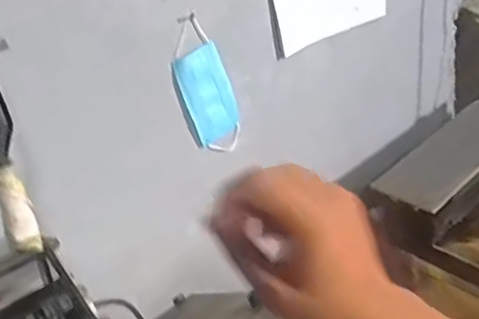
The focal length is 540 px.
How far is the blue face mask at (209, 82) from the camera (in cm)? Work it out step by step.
Edges: (180, 17), (224, 152)
Actual size ≈ 24.8 cm
Size in pixels = √((224 - 180)² + (152 - 17)²) = 142 px
Depth = focal length · actual size / size in pixels = 540 · 24.8 / 142 = 94.3 cm
